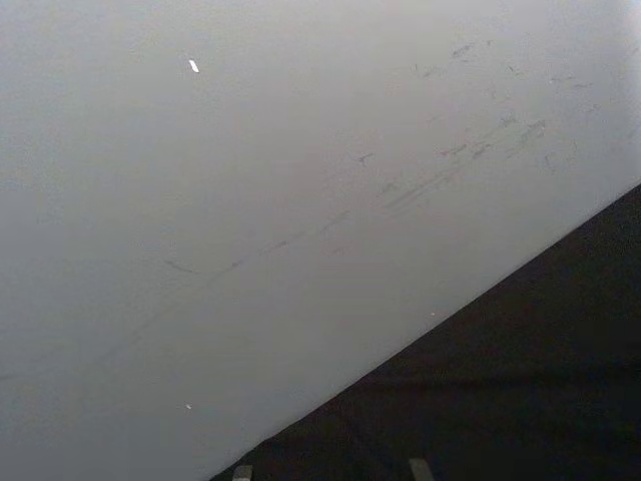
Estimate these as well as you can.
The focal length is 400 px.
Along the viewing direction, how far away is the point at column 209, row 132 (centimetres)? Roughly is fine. 35 cm
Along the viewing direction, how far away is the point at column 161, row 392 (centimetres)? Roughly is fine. 38 cm
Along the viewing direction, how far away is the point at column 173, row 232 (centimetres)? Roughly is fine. 36 cm
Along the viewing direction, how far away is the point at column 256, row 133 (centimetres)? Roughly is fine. 36 cm
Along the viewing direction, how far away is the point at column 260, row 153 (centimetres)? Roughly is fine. 37 cm
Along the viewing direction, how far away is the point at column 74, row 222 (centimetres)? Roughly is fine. 33 cm
